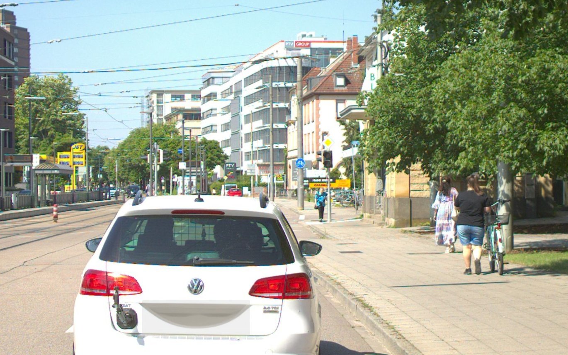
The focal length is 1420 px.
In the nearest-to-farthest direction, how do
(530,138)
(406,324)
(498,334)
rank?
(498,334) < (406,324) < (530,138)

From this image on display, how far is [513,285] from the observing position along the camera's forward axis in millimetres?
19295

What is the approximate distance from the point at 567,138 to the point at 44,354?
59.9 ft

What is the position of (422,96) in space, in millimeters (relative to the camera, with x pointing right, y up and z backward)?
(4100, 2391, -42185)

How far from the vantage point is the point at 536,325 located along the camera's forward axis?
13715mm

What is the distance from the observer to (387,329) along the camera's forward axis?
1469 cm

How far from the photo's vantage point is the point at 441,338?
514 inches

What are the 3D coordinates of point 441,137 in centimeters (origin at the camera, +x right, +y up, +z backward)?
(475, 121, -4299)

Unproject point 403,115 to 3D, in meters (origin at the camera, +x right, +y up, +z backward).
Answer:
(3.62, 1.88, -43.28)

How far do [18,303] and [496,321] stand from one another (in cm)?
674

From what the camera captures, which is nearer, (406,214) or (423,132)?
(423,132)

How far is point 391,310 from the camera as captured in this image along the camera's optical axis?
1620cm

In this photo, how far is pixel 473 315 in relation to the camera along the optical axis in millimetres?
15105

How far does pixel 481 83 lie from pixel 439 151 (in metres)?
12.5

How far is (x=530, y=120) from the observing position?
29.9m

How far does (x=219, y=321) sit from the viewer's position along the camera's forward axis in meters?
8.99

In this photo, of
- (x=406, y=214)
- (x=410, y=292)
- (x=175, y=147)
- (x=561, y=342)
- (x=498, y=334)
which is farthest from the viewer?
(x=175, y=147)

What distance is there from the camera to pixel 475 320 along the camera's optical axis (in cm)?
1459

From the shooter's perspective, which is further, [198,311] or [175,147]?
[175,147]

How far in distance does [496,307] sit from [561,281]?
3864mm

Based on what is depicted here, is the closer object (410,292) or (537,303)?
(537,303)

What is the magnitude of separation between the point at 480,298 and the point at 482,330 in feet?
12.6

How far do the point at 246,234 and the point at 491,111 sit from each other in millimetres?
22067
